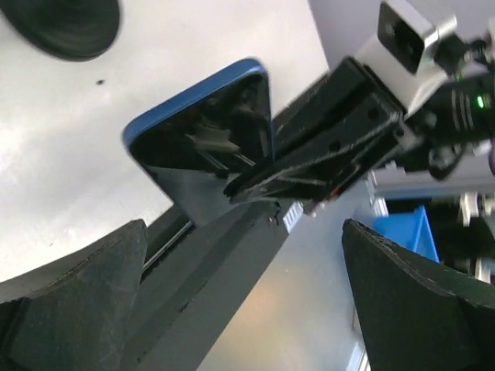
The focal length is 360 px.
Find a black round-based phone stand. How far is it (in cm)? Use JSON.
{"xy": [73, 28], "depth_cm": 30.9}
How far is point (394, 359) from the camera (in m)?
0.10
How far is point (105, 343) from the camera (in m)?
0.11
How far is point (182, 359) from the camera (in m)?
0.39
